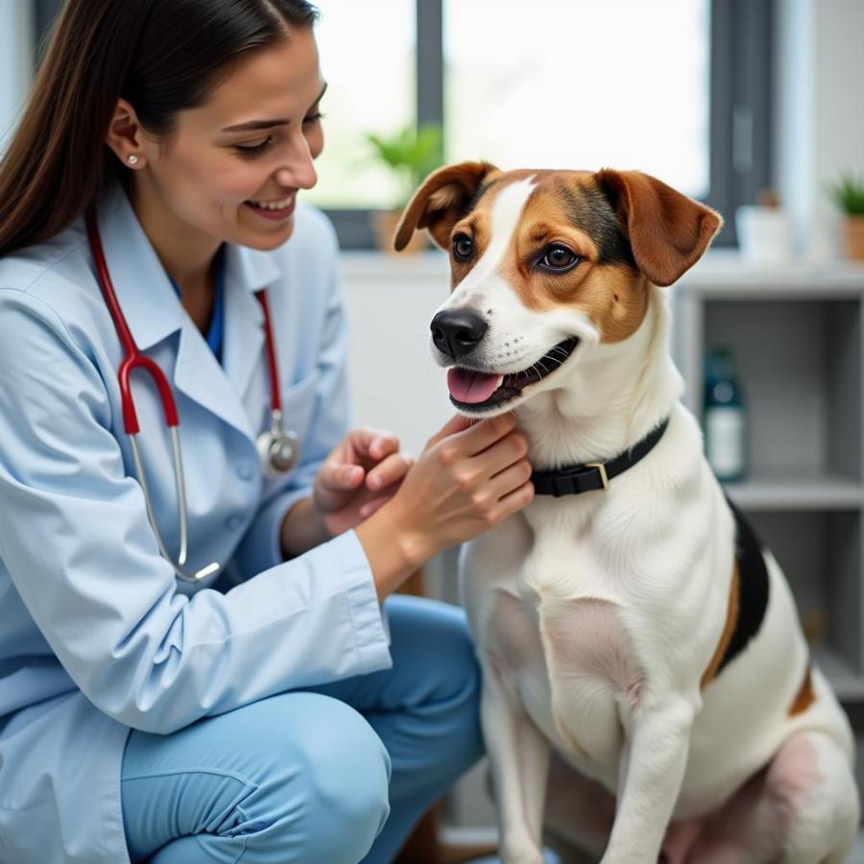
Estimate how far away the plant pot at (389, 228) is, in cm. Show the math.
Endpoints: (374, 236), (428, 237)
Real span ≈ 12.5 cm
Span in pixels = √((428 - 374)² + (237 - 236)²) = 54 px
Focal length ≈ 1130 px
Distance = focal length · real span / span in pixels = 1130 · 12.5 / 54 = 261.6 cm
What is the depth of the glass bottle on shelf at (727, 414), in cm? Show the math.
Endpoints: (721, 345), (726, 482)
Real span ≈ 28.5 cm
Span in pixels = √((726 - 721)² + (482 - 345)²) = 137 px
Distance = focal length · real span / span in pixels = 1130 · 28.5 / 137 = 235.1 cm
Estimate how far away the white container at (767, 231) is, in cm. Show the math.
Endpoints: (764, 206), (764, 265)
Real span ≈ 12.9 cm
Span in pixels = 265 - 206 = 59 px
Distance = focal length · real span / span in pixels = 1130 · 12.9 / 59 = 247.1 cm
